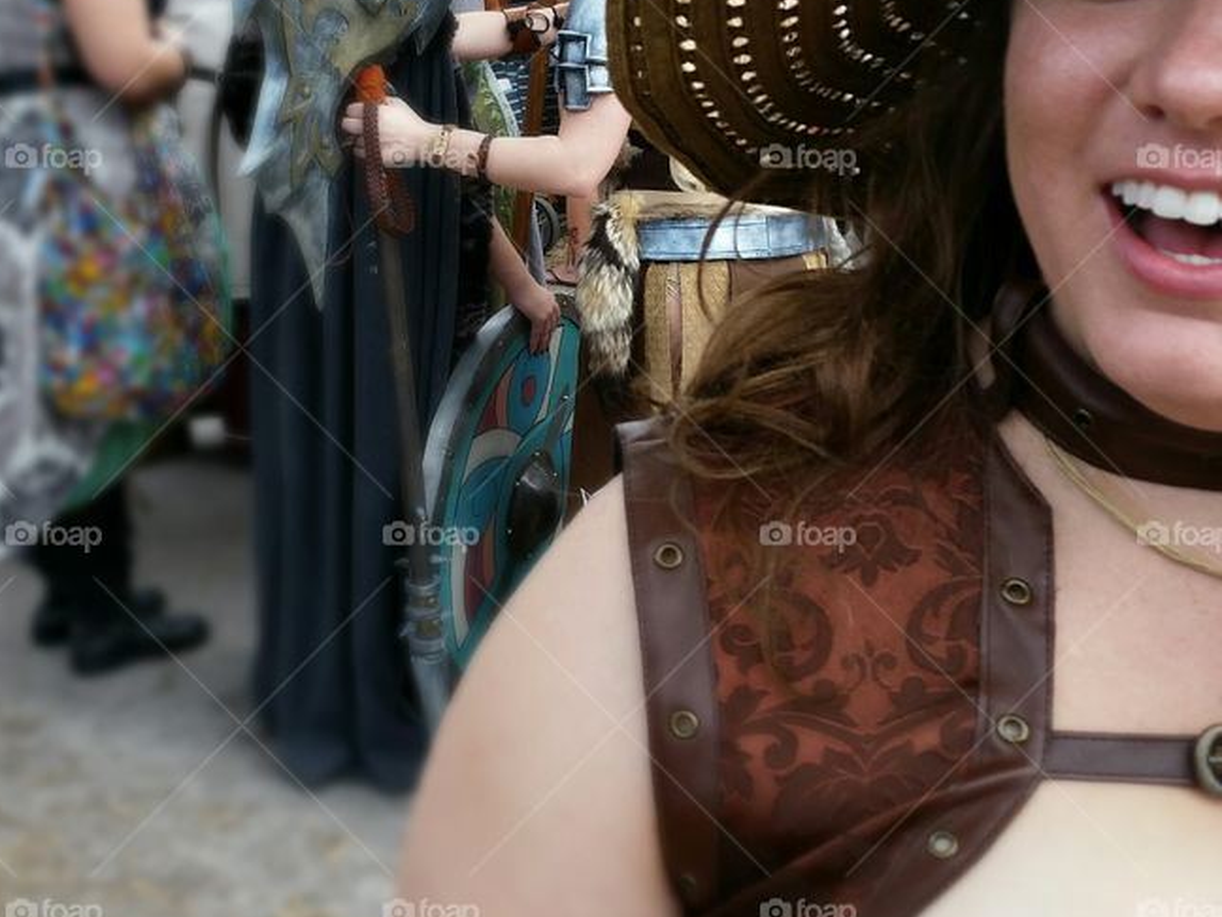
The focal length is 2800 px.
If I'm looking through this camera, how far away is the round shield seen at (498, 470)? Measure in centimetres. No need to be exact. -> 480
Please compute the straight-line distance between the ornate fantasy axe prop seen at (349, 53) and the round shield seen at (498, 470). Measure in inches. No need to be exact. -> 30
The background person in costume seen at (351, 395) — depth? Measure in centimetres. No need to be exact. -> 468
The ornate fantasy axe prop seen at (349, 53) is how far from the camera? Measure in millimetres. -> 4535
